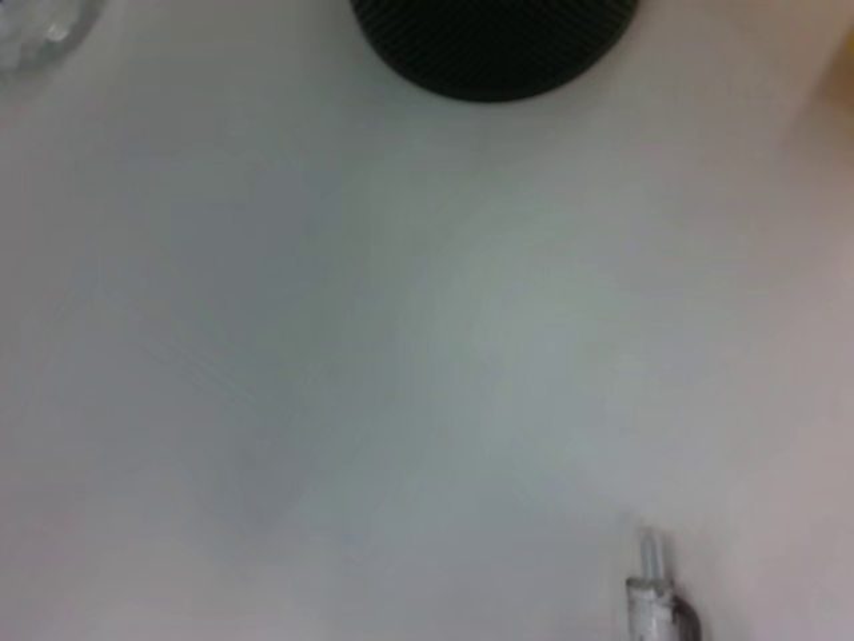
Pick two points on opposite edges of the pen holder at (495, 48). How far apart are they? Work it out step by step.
Real span: about 6.1 cm
Opposite edges: (375, 51), (607, 51)
Span in pixels = 607 - 375 = 232 px
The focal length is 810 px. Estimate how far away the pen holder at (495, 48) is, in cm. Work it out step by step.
Depth = focal length * real span / span in pixels = 810 * 6.1 / 232 = 21.3 cm
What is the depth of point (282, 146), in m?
0.218
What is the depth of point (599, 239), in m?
0.206
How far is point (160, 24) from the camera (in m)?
0.227
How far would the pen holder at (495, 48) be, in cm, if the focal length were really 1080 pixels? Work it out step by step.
Depth = focal length * real span / span in pixels = 1080 * 6.1 / 232 = 28.4 cm
